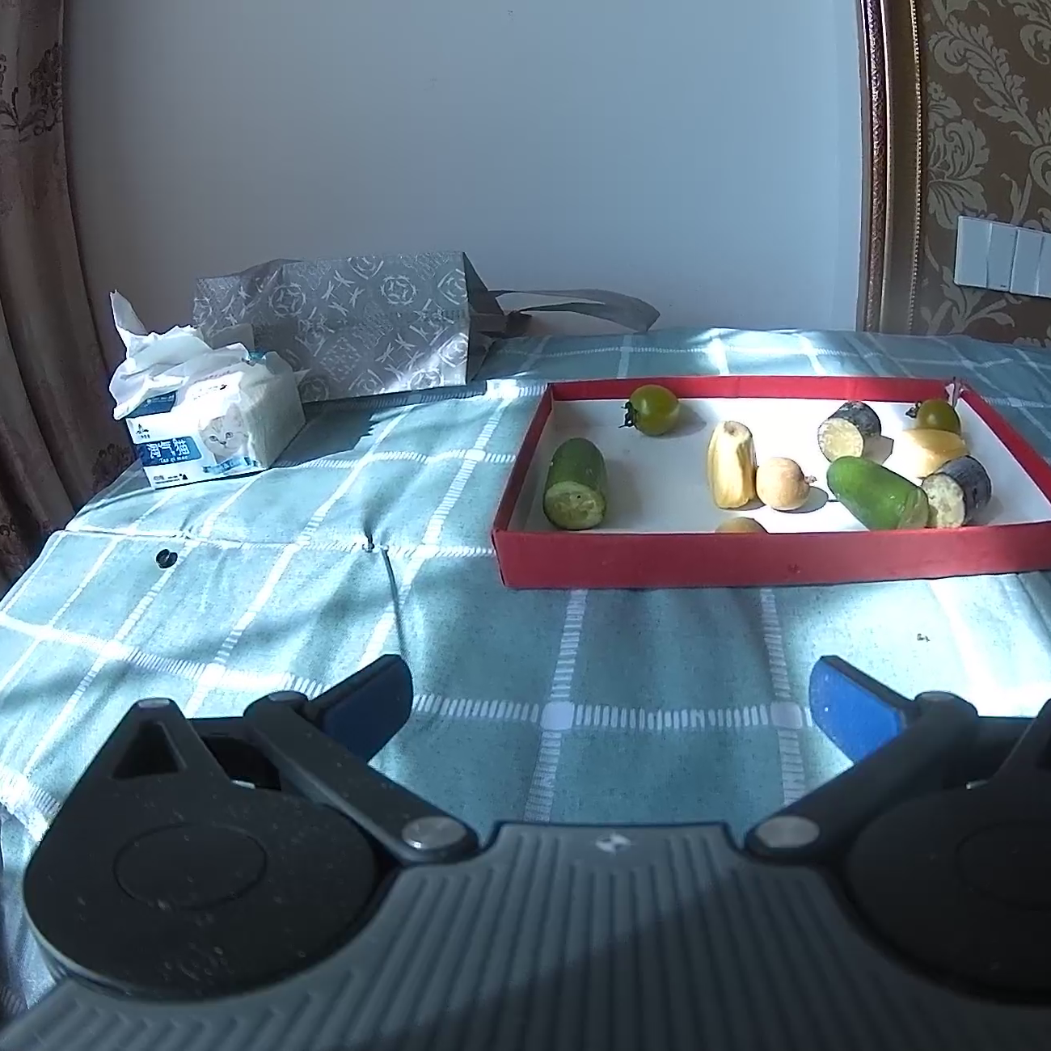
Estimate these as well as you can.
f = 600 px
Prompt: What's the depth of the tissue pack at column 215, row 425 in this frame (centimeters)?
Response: 38.1 cm

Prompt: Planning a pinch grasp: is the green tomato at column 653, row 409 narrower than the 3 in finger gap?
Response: Yes

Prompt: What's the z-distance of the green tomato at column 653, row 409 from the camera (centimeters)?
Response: 39.5 cm

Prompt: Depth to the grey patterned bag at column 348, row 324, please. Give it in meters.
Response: 0.482 m

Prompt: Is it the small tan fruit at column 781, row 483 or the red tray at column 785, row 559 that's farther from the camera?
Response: The small tan fruit

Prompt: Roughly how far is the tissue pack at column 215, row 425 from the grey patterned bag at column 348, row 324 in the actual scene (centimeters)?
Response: 15.7 cm

